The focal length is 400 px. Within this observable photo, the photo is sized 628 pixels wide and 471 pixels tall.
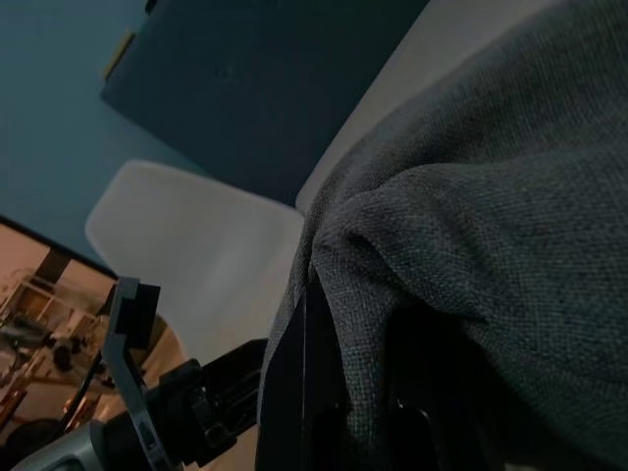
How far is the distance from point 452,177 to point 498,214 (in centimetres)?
1.2

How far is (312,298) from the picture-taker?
80 millimetres

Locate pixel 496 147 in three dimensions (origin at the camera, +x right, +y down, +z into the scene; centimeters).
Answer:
(3.8, -1.7, 8.3)

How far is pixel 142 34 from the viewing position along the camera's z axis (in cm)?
82.9

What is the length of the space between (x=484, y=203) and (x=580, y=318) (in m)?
0.021

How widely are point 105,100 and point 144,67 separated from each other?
11.0 centimetres

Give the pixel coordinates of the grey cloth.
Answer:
(471, 196)

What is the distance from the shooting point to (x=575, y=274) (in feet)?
0.183

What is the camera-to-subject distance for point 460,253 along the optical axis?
0.063m

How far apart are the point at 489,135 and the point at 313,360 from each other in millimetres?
61

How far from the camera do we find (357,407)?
2.44 inches

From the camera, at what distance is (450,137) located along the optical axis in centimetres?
9.1

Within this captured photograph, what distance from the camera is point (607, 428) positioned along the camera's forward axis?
59 mm

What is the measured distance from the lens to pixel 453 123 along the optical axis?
0.091m

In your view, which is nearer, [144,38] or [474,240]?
[474,240]

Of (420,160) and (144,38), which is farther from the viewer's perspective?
(144,38)

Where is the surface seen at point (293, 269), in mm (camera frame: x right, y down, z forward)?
(-6, 11, 110)
